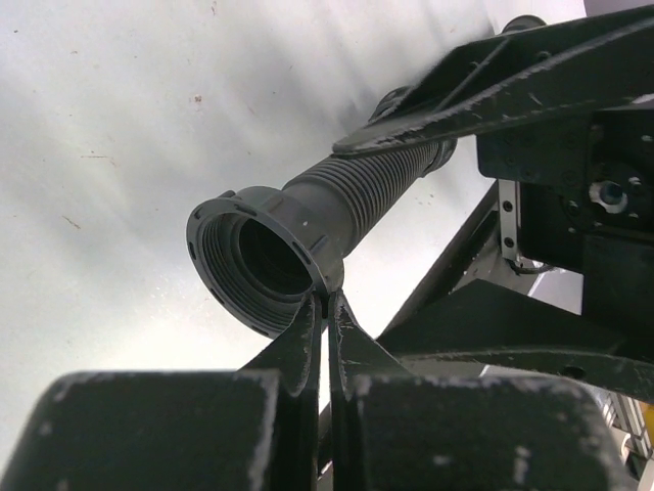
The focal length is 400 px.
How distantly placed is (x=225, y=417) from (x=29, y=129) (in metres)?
0.237

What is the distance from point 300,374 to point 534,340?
115mm

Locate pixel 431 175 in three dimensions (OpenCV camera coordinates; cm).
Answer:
(9.6, -7.2, 39.0)

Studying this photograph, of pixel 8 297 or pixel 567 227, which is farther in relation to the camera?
pixel 8 297

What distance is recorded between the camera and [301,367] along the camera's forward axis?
0.272 feet

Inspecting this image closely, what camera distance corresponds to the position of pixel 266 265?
0.180 meters

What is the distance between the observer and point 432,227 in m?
0.400

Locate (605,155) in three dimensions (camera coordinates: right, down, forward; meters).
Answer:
(0.106, -0.036, 0.155)

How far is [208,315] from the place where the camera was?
27.2 cm

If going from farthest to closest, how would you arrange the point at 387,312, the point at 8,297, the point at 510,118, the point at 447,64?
the point at 387,312, the point at 8,297, the point at 447,64, the point at 510,118

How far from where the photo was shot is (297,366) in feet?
0.274

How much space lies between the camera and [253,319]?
0.175 metres

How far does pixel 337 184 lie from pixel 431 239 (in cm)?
25.0

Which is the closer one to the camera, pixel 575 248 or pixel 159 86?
pixel 575 248

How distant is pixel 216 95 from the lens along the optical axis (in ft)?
0.848

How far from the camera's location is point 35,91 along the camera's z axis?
0.665ft

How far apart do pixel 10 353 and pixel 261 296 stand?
145mm

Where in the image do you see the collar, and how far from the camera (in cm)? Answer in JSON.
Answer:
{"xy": [261, 261], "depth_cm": 18.0}
